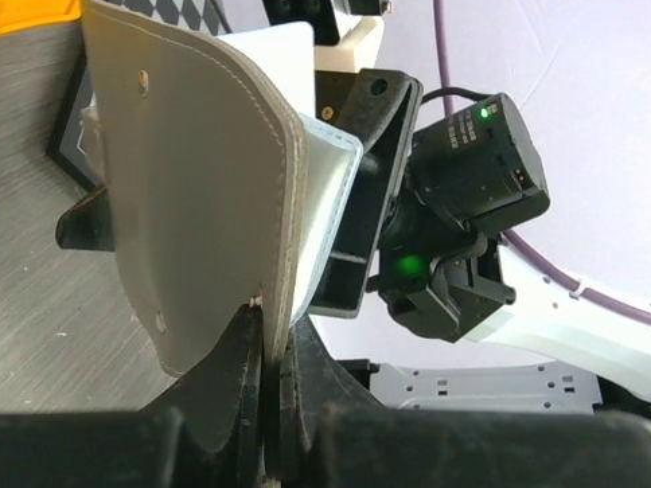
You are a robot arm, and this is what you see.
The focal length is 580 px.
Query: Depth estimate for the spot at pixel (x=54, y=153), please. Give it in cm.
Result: Its depth is about 36.2cm.
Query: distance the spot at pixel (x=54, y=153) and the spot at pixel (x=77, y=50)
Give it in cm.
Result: Approximately 9.6cm.
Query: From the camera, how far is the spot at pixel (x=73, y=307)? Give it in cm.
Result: The camera is 37.8cm from the spot at pixel (x=73, y=307).
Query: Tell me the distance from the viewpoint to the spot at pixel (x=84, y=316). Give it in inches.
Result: Roughly 15.3in.
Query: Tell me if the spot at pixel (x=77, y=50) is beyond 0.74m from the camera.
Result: No
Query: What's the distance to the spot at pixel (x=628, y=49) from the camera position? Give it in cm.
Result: 67.2cm from the camera.
